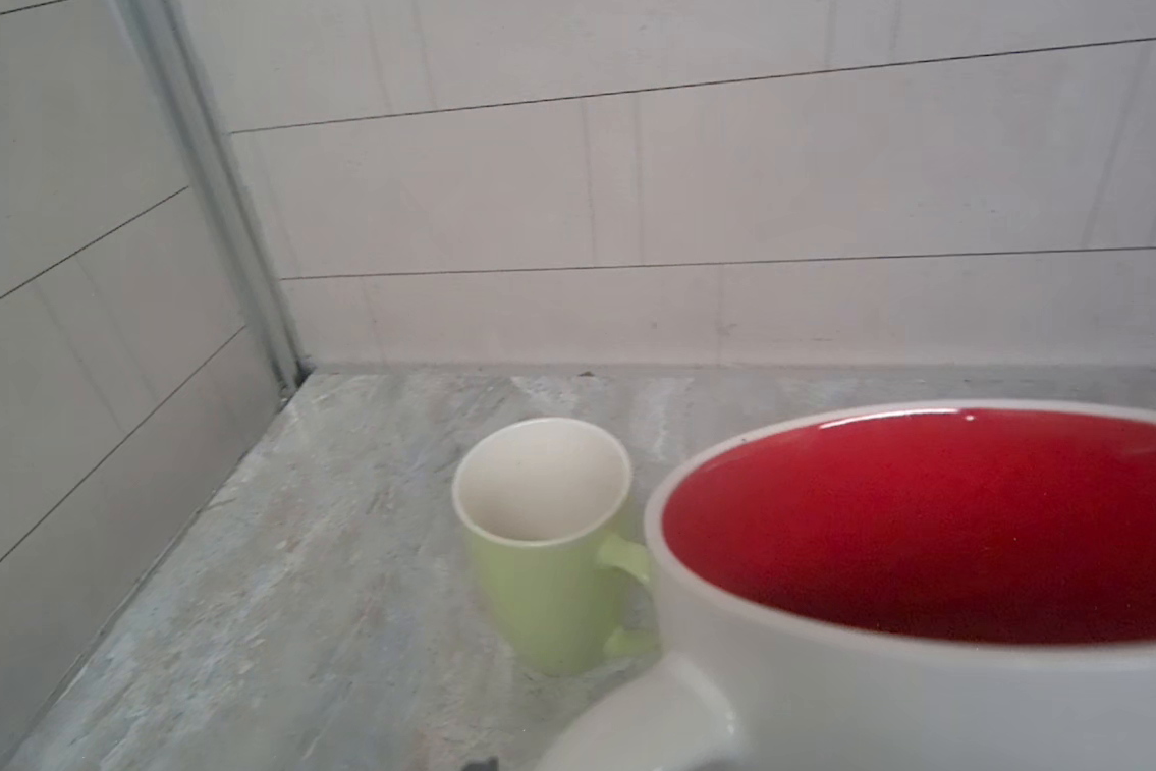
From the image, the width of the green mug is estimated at 68mm.
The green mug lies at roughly 350mm from the camera.
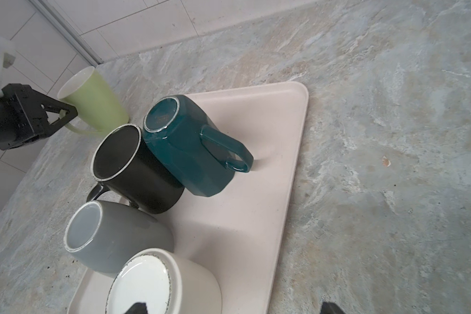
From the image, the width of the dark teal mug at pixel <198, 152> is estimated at 74mm.
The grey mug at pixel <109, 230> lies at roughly 245mm from the camera.
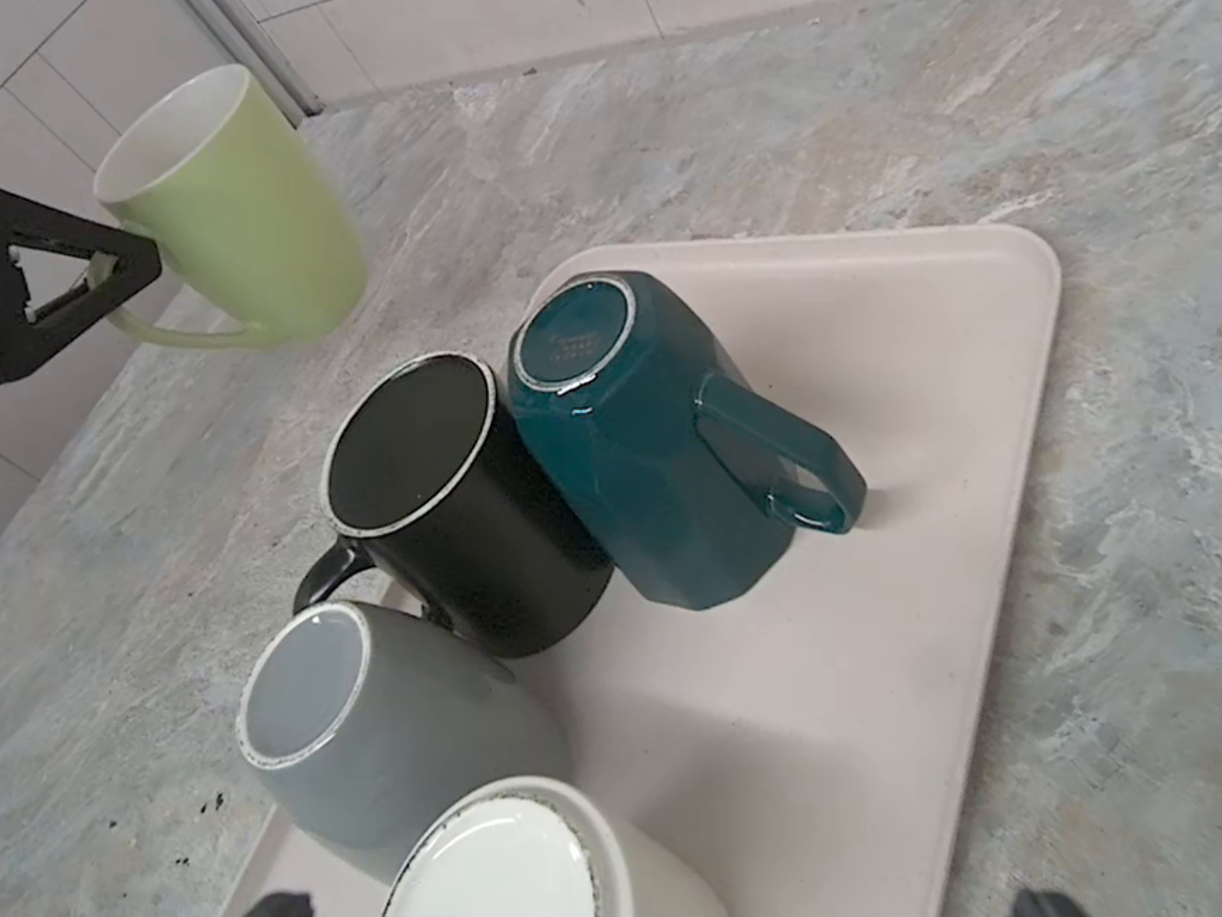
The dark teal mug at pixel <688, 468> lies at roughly 328mm from the camera.
